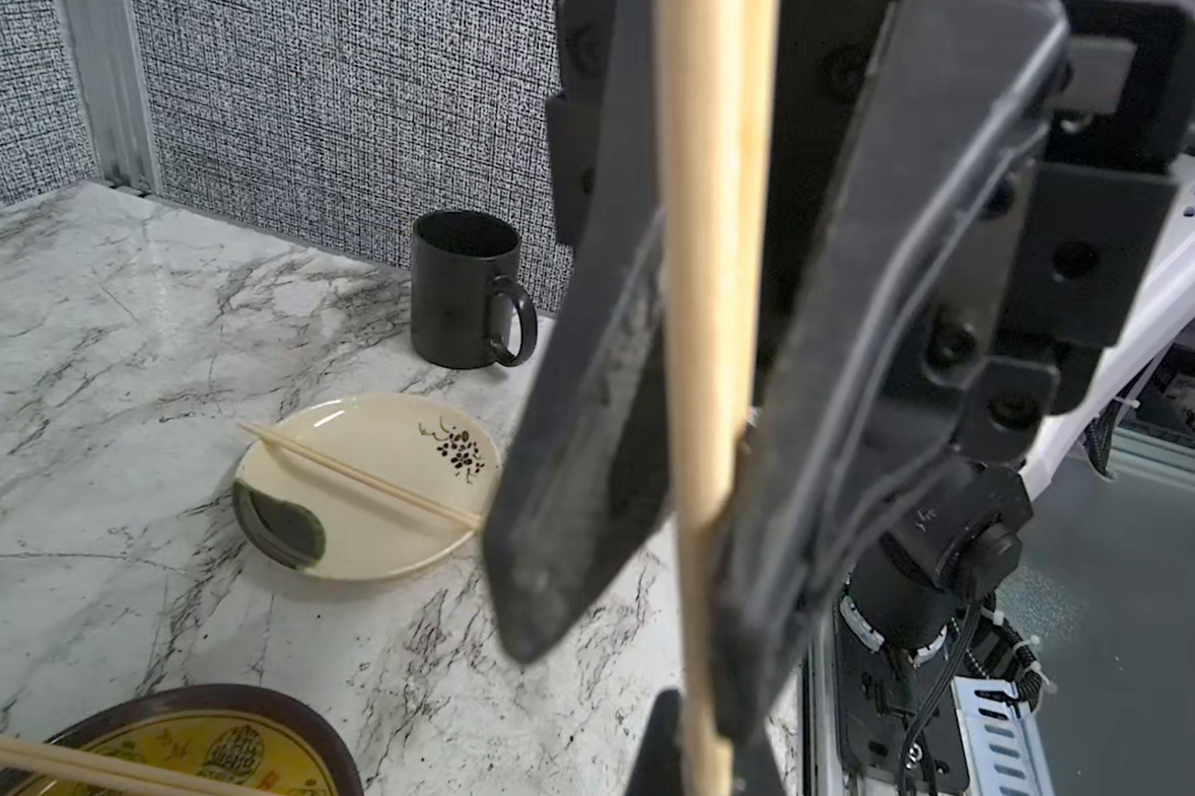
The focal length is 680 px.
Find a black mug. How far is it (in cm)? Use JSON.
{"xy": [467, 292], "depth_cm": 50.5}
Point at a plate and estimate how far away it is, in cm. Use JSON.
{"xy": [325, 524], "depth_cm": 39.1}
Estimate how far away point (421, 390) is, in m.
0.507
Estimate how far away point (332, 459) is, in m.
0.408
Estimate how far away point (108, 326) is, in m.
0.481
